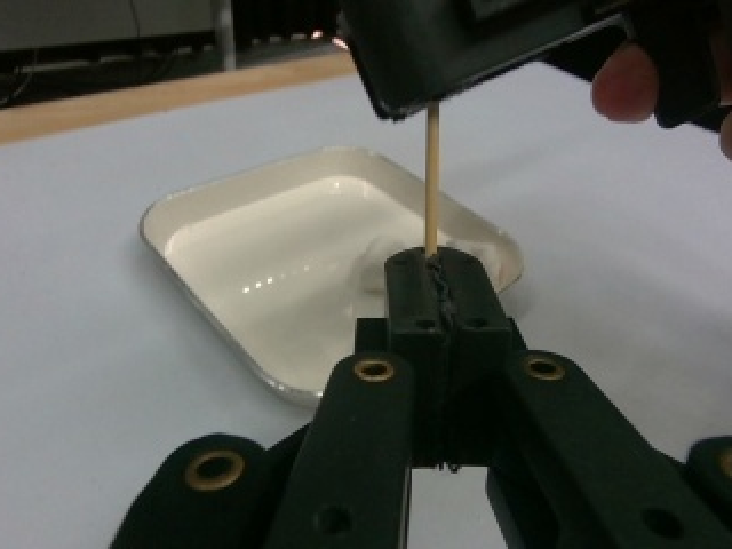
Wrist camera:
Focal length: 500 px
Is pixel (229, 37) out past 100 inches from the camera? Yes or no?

No

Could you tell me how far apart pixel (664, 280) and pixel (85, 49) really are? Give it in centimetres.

Approximately 210.6 centimetres.

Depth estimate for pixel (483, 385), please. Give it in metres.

0.077 metres.

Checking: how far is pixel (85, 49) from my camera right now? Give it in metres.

That's 1.817 metres.

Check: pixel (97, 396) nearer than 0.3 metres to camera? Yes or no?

Yes

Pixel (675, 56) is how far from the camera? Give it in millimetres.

Maybe 117 millimetres.

